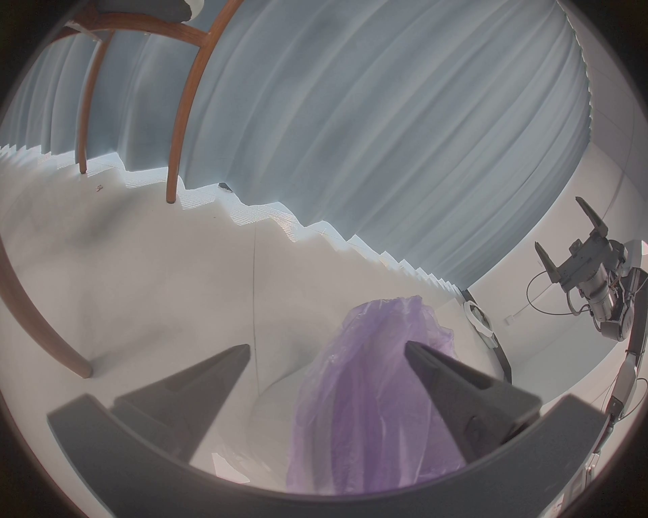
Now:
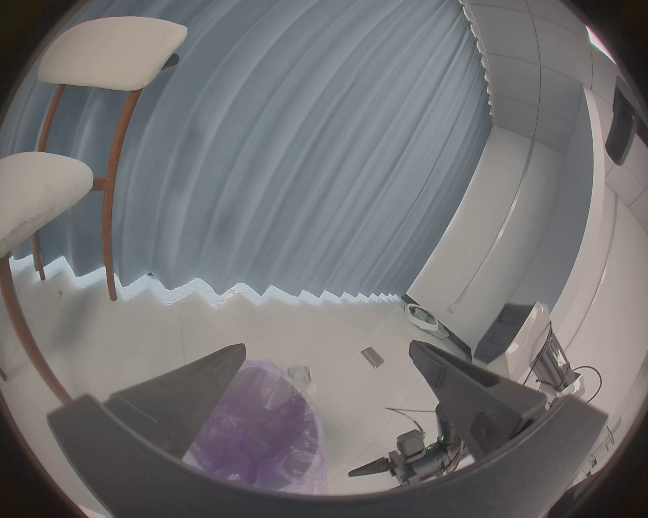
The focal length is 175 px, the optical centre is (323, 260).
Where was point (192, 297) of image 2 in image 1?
[268, 223]
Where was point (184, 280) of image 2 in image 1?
[265, 198]
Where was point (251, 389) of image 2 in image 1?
[385, 360]
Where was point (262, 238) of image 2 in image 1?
[367, 173]
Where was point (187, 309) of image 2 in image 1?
[262, 233]
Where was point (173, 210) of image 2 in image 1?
[279, 103]
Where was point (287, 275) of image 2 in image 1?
[377, 226]
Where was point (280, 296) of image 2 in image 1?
[361, 249]
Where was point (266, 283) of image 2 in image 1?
[355, 229]
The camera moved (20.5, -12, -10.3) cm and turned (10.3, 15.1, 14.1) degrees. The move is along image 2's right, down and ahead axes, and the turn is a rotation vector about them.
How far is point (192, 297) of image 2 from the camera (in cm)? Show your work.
In image 1: (268, 223)
Lens distortion: too large to triangulate
Depth by eye ≈ 62.4 cm
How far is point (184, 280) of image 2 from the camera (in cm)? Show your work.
In image 1: (265, 198)
Lens distortion: too large to triangulate
Depth by eye ≈ 59.4 cm
